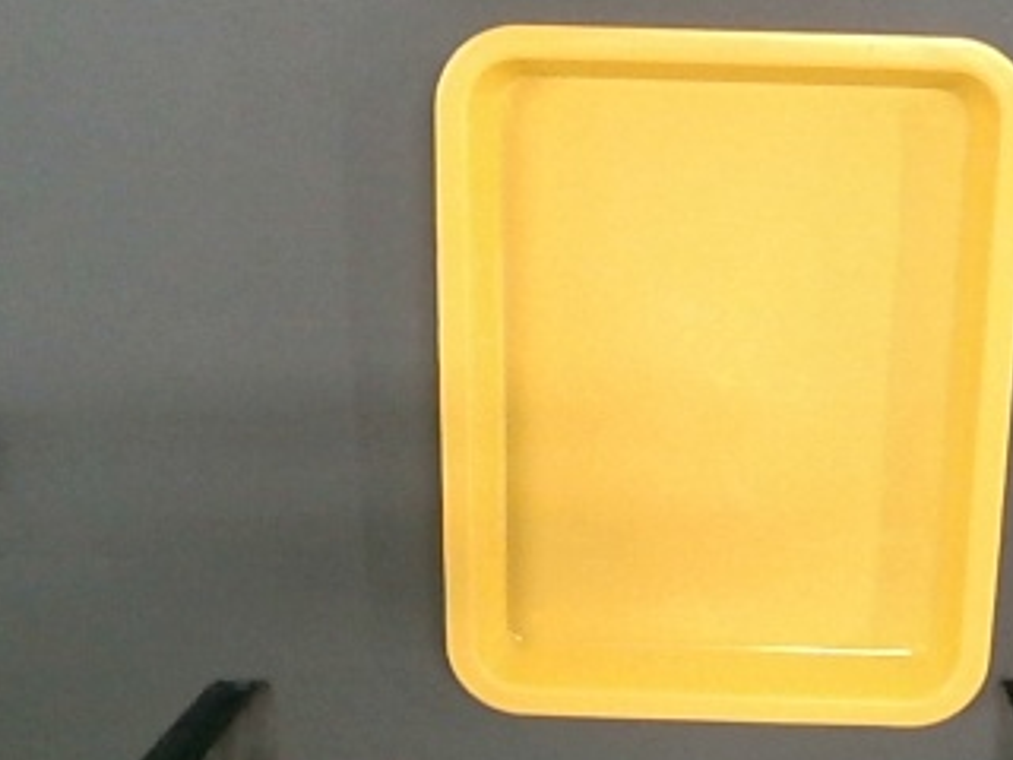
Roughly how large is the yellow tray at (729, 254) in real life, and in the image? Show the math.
Actual size: about 33.0 cm
Opposite edges: (716, 716), (737, 32)
Size in the image = sqrt((737 - 716)^2 + (716 - 32)^2) = 684 px
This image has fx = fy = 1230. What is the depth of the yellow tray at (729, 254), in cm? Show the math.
Depth = focal length * actual size / size in the image = 1230 * 33.0 / 684 = 59.3 cm
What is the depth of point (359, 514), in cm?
61.5
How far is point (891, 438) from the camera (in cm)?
59.6
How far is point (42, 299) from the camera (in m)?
0.597
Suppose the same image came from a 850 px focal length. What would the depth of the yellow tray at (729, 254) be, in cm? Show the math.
Depth = focal length * actual size / size in the image = 850 * 33.0 / 684 = 41.0 cm
